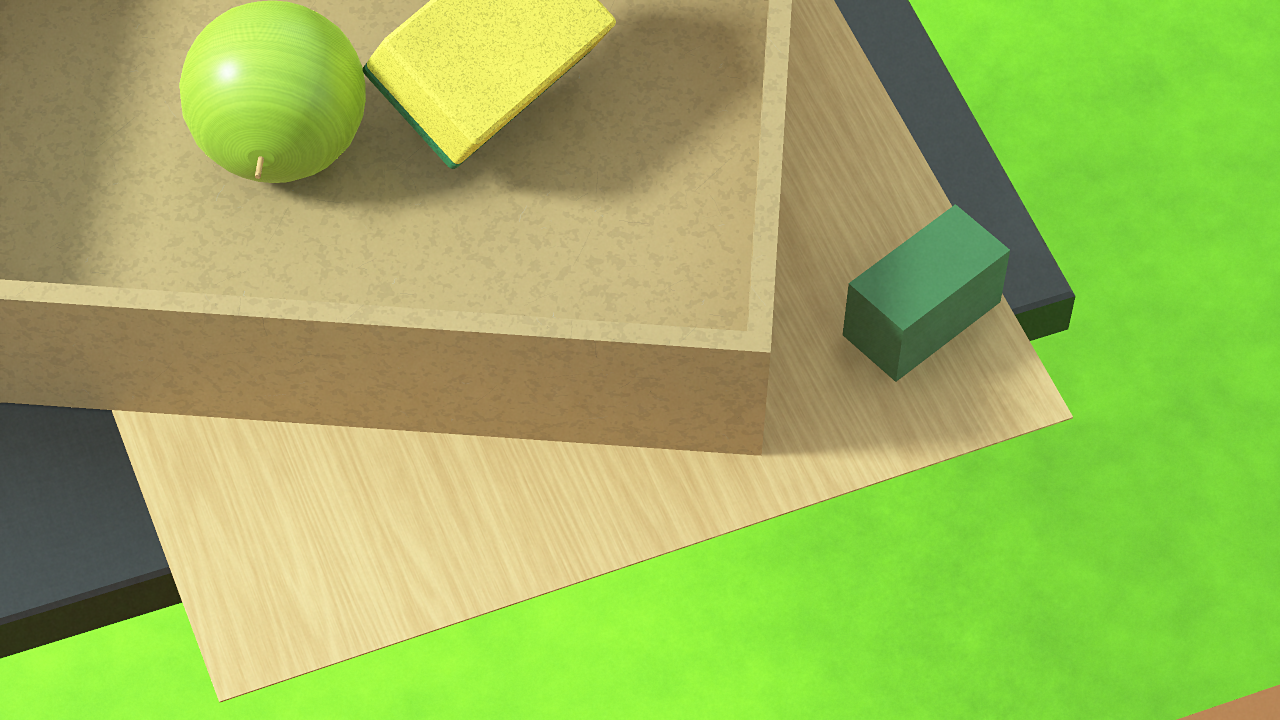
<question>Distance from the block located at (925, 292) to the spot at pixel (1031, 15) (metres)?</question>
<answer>1.42 meters</answer>
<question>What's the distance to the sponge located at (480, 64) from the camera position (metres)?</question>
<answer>1.37 meters</answer>
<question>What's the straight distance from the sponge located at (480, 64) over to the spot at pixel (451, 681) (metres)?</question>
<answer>1.04 meters</answer>
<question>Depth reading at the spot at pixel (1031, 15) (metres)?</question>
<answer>2.72 meters</answer>
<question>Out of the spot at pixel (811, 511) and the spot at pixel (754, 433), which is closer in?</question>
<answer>the spot at pixel (754, 433)</answer>
